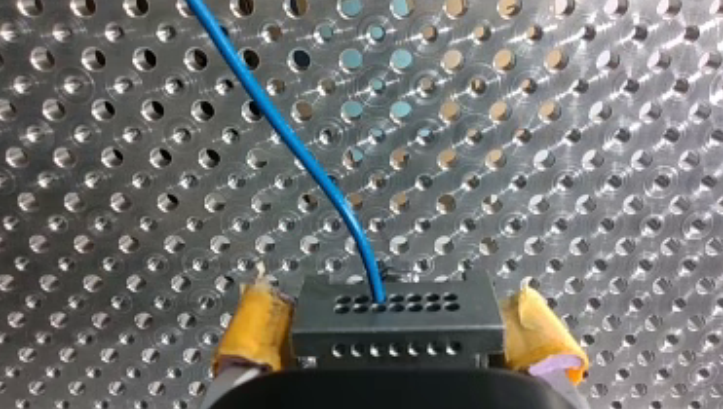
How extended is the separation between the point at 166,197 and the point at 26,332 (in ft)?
0.341

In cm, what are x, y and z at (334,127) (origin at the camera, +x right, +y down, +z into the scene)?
(-1.1, -3.2, 24.5)

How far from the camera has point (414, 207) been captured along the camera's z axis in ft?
0.840

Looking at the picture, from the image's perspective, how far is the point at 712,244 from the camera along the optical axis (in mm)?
258

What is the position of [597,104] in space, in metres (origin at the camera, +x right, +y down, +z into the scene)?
(0.096, -0.041, 0.236)

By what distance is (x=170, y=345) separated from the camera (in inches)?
11.34

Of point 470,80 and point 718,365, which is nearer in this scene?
point 470,80

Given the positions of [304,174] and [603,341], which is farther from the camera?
[603,341]

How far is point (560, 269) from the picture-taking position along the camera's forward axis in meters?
0.265

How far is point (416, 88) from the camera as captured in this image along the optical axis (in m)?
0.237

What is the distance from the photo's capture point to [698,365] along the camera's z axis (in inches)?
11.08

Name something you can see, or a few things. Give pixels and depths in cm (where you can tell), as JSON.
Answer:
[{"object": "blue cable", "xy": [260, 98]}, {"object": "bench", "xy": [651, 119], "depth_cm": 23.8}, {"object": "connector", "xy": [398, 314]}]

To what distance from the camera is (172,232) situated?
0.265 metres

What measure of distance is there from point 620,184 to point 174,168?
191 millimetres

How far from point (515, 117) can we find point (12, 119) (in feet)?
0.679

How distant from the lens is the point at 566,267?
0.866ft

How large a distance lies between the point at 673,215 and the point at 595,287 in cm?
4.6

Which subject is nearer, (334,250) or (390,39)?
(390,39)
